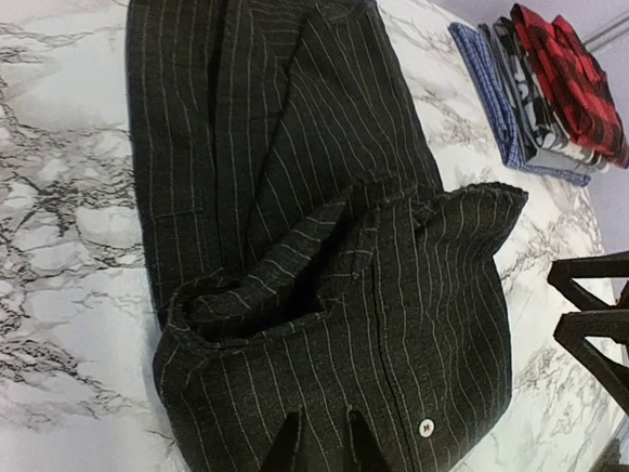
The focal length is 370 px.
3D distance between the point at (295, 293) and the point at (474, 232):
121 millimetres
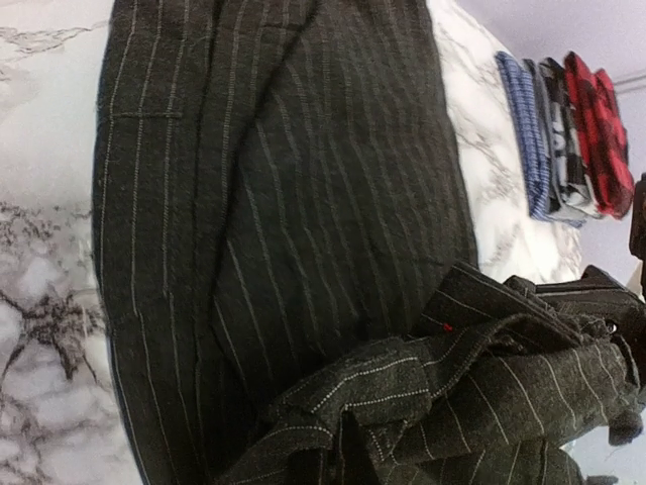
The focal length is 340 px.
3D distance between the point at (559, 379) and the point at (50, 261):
205 millimetres
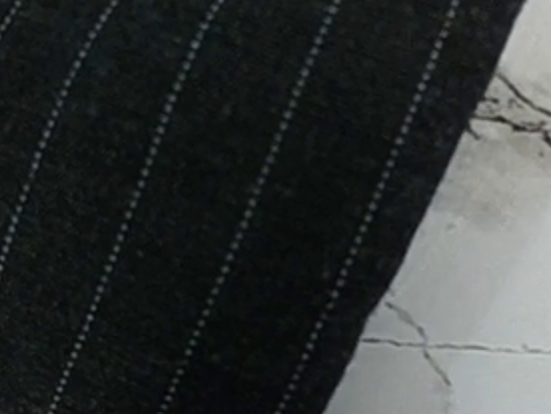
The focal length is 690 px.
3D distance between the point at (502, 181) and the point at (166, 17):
55 millimetres
